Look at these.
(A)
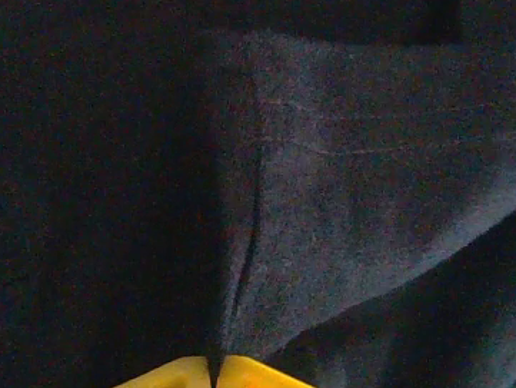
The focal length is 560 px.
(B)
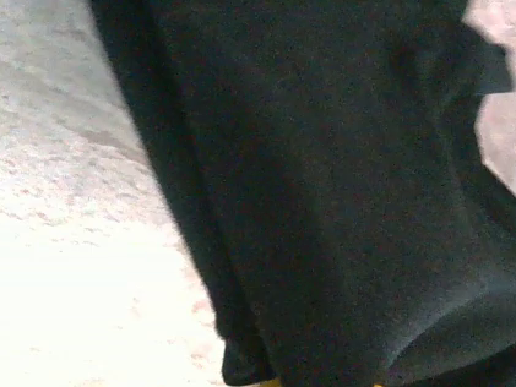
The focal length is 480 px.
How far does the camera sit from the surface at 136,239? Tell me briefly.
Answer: The depth of the surface at 136,239 is 19.7 cm.
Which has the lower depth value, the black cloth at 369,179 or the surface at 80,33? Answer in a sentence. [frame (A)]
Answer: Comparing the black cloth at 369,179 with the surface at 80,33, the nearer to the camera is the surface at 80,33.
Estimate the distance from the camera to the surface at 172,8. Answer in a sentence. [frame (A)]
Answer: The estimated depth of the surface at 172,8 from the camera is 13.8 cm.
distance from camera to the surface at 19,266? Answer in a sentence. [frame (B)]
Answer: From the lens, the surface at 19,266 is about 17.1 cm away.
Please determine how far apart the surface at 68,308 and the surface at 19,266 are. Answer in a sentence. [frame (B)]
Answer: Taking depth into account, the surface at 68,308 and the surface at 19,266 are 2.5 cm apart.
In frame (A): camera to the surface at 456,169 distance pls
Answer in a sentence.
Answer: The z-distance from the camera to the surface at 456,169 is 16.6 cm.
